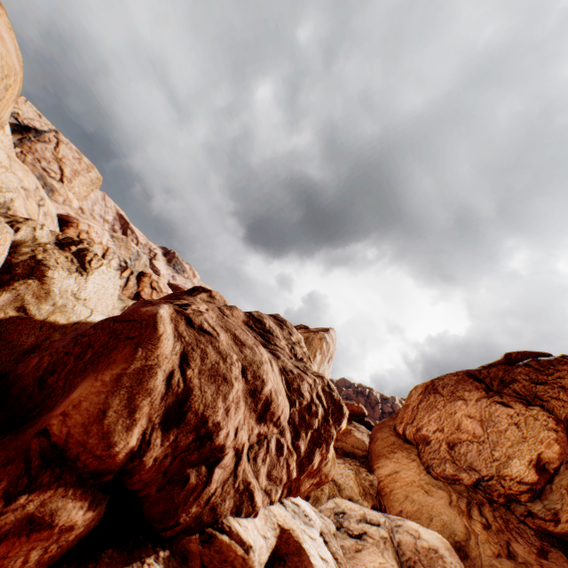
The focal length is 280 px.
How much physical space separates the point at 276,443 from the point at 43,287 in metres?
16.2

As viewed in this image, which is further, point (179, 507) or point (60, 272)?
point (60, 272)

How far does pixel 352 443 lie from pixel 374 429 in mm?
4175

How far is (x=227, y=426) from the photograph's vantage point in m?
11.0

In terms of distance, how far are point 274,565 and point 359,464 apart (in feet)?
85.1

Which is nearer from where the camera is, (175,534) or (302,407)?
(175,534)

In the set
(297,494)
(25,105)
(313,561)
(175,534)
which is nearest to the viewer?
(175,534)

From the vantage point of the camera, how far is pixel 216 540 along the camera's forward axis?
9.55 m

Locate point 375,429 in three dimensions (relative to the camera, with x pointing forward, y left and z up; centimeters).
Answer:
(3350, -1084, -1722)

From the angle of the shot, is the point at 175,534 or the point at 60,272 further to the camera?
the point at 60,272

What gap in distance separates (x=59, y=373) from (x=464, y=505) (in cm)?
3199

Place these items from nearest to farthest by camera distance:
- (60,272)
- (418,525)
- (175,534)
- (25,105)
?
(175,534) < (60,272) < (418,525) < (25,105)

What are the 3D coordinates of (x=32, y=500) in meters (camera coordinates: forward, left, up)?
(7.23, 6.41, -5.50)

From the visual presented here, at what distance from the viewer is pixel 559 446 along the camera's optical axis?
1934cm

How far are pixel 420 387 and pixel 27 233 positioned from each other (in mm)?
37598

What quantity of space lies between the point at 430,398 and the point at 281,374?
21.3m

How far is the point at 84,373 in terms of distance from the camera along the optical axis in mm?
10055

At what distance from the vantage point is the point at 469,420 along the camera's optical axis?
25.0 metres

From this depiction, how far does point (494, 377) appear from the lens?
91.2 ft

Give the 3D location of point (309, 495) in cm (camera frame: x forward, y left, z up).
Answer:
(2038, -181, -1519)

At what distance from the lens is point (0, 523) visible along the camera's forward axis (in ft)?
22.3

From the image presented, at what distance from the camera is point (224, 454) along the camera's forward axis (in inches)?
433

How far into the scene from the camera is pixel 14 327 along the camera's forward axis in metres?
16.2
